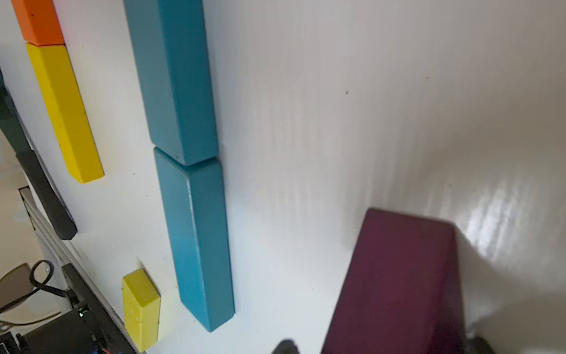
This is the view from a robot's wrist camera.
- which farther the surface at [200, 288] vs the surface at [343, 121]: The surface at [200, 288]
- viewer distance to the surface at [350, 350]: 8.8 centimetres
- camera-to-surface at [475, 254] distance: 7.8 centimetres
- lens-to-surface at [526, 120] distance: 5.8 centimetres
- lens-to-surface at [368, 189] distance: 9.7 centimetres
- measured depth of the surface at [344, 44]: 8.4 centimetres
